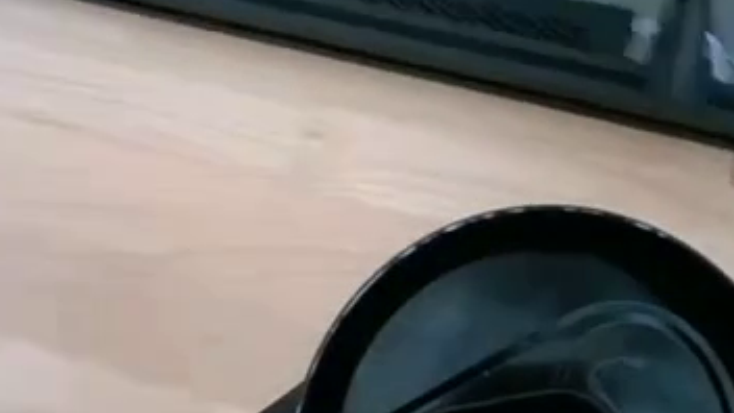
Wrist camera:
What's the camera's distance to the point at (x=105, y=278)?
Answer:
29.4 cm from the camera.
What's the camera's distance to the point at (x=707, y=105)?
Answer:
25.6 cm from the camera.
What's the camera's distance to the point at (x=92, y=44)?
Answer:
33.5 cm from the camera.
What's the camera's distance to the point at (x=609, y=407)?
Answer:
7.0 cm from the camera.
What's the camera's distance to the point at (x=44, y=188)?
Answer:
31.3 cm from the camera.
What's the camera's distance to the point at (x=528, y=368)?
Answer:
7.4 cm from the camera.
